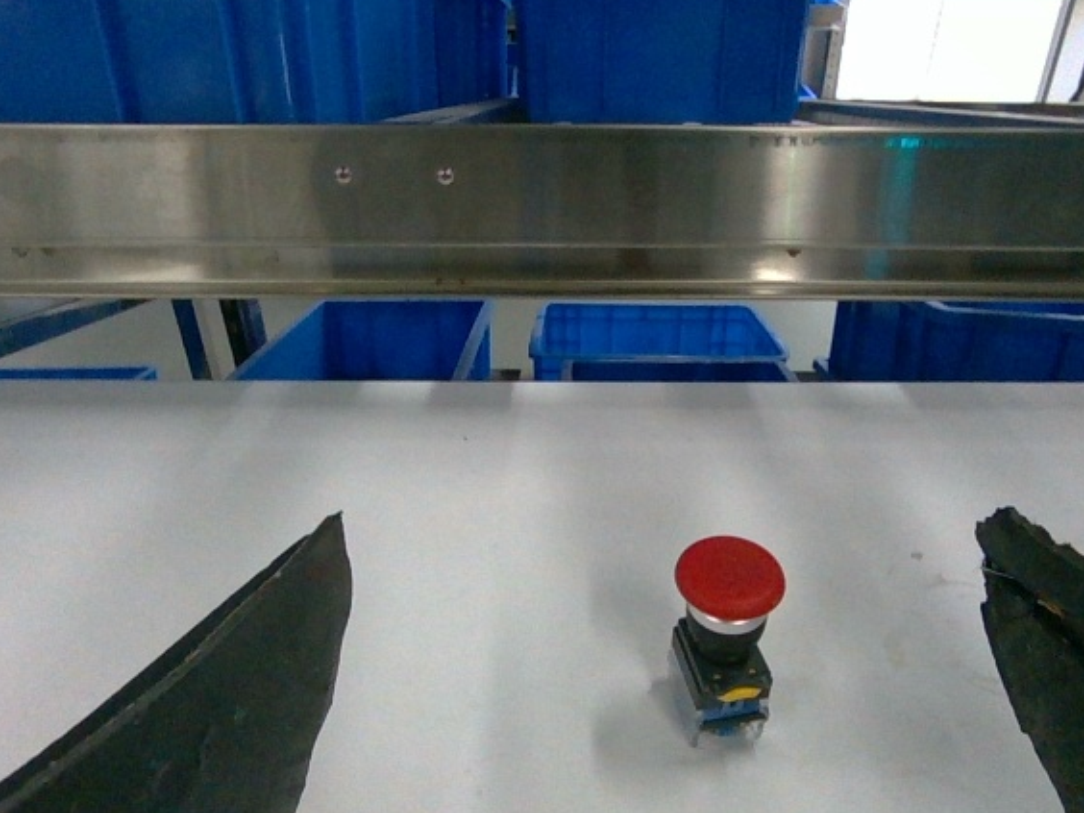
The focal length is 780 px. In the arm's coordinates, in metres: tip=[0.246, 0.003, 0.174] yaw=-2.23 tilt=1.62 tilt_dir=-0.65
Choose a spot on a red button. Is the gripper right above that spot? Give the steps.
Red button: pixel (727, 631)
Going straight down, the gripper lands: below the picture
Offset right in the picture ≈ 0.038 m
Offset up in the picture ≈ 0.117 m
Picture right, in the arm's axes = (cos(yaw), sin(yaw)) = (cos(-2.23), sin(-2.23)) = (-0.612, -0.790)
Picture up, in the arm's axes = (-sin(yaw), cos(yaw)) = (0.790, -0.612)
Move = offset right * picture right + offset up * picture up = 0.038 * (-0.612, -0.790) + 0.117 * (0.790, -0.612) = (0.069, -0.102) m
Target = tip + move = (0.246, 0.003) + (0.069, -0.102) = (0.315, -0.099) m
Distance to move = sqrt(0.069^2 + (-0.102)^2) = 0.123 m
Lined up (within 0.02 m)? 0.123 >= 0.02, so no
